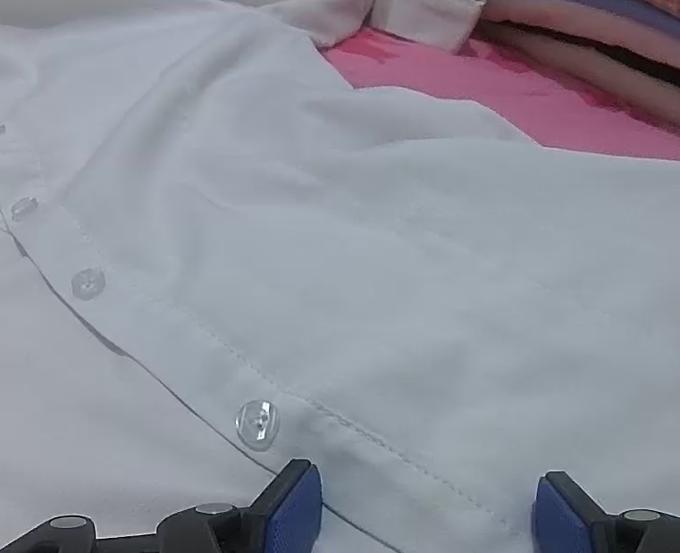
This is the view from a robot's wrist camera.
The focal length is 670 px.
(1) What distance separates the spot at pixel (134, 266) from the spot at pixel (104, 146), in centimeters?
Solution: 9.1cm
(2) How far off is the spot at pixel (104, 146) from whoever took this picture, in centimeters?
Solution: 27.8cm
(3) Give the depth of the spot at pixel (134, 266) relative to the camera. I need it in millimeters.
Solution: 214mm
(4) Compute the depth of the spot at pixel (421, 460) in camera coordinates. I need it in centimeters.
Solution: 15.8cm
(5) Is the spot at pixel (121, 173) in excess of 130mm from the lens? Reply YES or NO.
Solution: YES
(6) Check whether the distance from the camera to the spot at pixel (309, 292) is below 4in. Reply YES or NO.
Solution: NO
